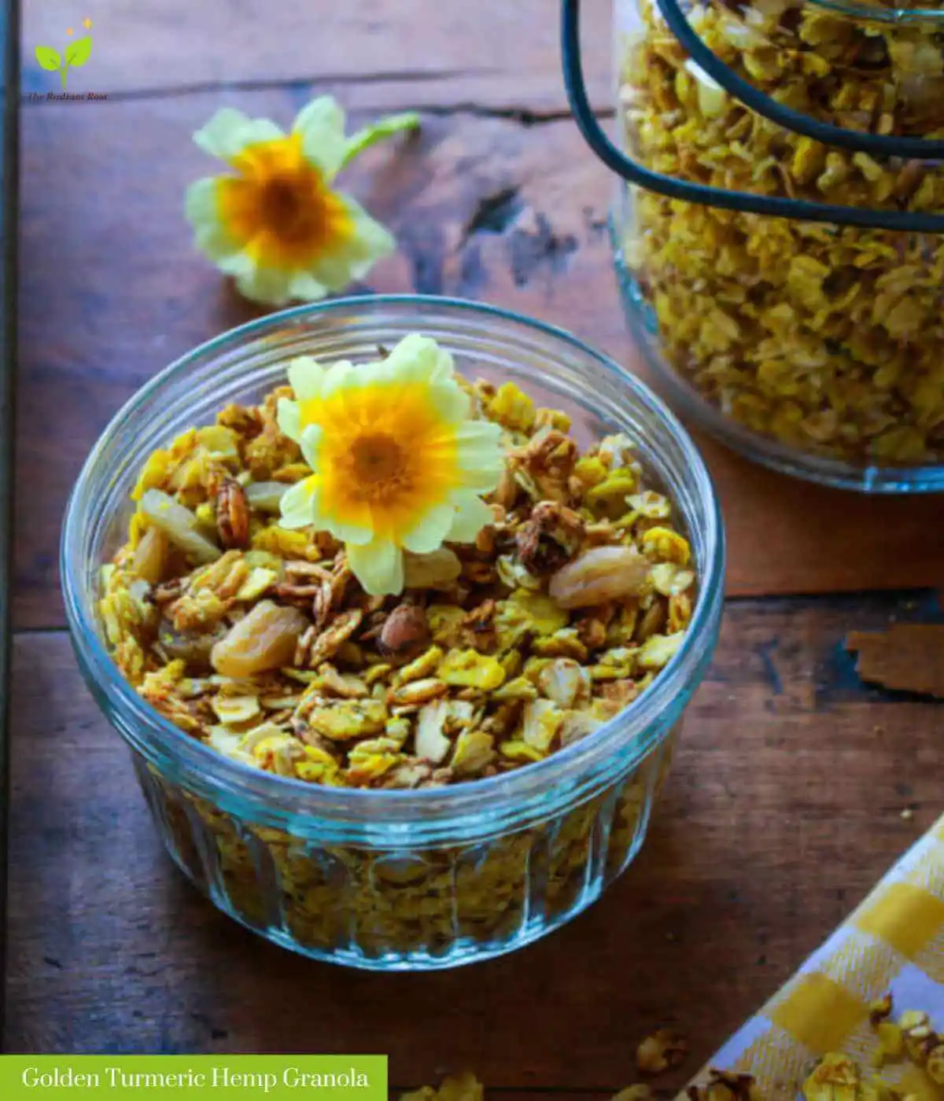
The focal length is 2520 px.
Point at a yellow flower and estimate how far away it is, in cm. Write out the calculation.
Position in the image: (389, 457)
Edge pixels: (365, 365), (400, 591)
Size in the image = sqrt((400 - 365)^2 + (591 - 365)^2) = 229 px
True size: about 3.4 cm
Distance from the camera = focal length * true size / size in the image = 2520 * 3.4 / 229 = 37.4 cm
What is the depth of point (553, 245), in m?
0.477
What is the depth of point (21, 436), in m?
0.449
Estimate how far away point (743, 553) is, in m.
0.438
